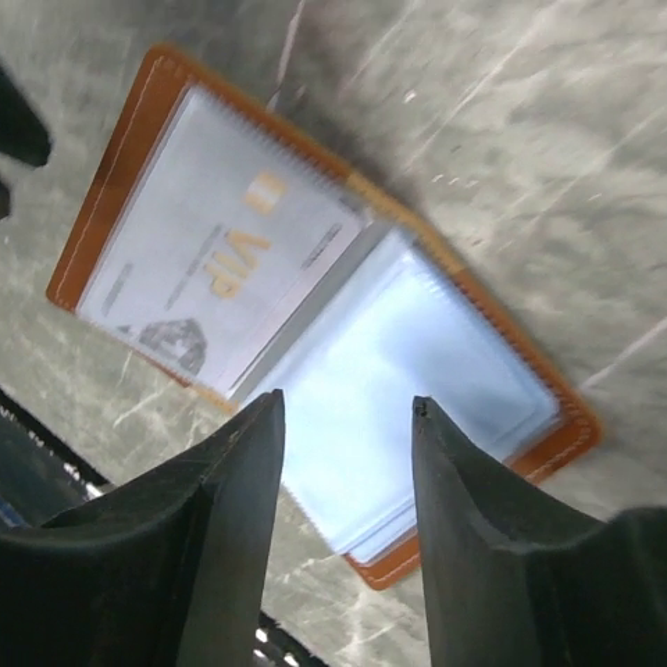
gripper axis vs the card holder @ column 399, row 267: inside 3 cm? Write 1 for yes and 0 for no. Answer: 1
From the tips of the fingers, how far forward along the approach axis is the card holder @ column 399, row 267? Answer: Roughly 4.1 cm ahead of the tips.
